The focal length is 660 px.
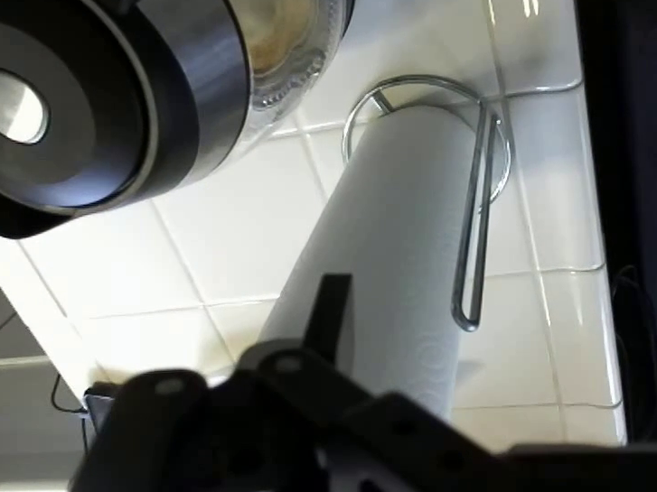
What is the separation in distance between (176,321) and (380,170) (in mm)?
355

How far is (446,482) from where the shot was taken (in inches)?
3.17

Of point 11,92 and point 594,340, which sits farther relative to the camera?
point 594,340

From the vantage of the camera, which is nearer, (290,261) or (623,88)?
(290,261)

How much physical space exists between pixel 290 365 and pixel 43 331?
2.167ft

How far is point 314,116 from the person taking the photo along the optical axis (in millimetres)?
499

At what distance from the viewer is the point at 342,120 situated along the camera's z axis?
49.4 centimetres

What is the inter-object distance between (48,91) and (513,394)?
19.10 inches

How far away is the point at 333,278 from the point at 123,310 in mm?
556

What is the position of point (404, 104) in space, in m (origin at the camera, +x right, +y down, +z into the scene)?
(0.055, -0.102, 0.471)

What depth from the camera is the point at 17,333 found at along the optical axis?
129.4cm

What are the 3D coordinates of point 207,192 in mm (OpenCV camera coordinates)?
(-99, -45, 565)

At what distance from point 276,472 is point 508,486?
5.4 centimetres

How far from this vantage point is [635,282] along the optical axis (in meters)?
0.866

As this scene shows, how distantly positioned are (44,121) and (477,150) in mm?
241

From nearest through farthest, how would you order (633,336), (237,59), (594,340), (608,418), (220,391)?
1. (220,391)
2. (237,59)
3. (594,340)
4. (608,418)
5. (633,336)

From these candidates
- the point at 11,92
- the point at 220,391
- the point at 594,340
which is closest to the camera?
the point at 220,391

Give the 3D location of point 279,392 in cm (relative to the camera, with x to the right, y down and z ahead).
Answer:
(-0.8, 2.4, 11.0)

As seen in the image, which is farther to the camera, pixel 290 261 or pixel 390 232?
pixel 290 261

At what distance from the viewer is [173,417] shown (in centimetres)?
10.3

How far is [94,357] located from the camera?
0.720m

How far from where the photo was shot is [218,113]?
0.279 metres

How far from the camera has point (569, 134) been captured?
45.2 cm
